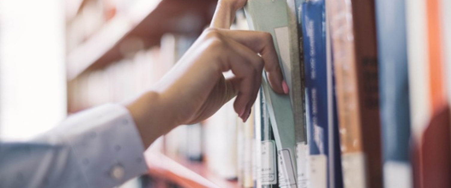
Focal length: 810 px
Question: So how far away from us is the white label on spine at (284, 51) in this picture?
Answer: ~97.6 centimeters

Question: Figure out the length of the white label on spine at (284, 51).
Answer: ~7.5 centimeters

